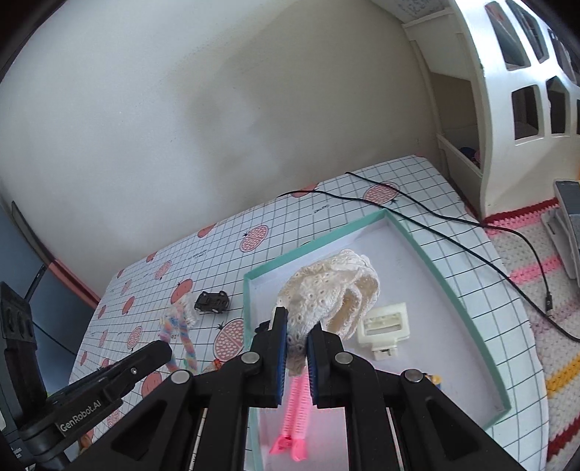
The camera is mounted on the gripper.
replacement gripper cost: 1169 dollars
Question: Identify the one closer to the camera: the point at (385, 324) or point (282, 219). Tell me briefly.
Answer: The nearer one is the point at (385, 324).

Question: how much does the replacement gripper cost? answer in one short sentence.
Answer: it costs 1169 dollars.

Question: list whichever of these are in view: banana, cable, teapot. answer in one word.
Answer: cable

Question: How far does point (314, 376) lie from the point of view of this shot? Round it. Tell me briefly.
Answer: Point (314, 376) sits about 7 cm away.

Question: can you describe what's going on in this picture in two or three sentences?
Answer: a black gripper reaches over a white tray with a teal rim, with a crumpled cream cloth at its fingertips. a pink plastic item and a small cream-colored object are also on the tray. it sits on a patterned cloth with a black cable running across it, next to a white plastic container with openings in its side.

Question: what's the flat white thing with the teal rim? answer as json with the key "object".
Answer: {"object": "tray"}

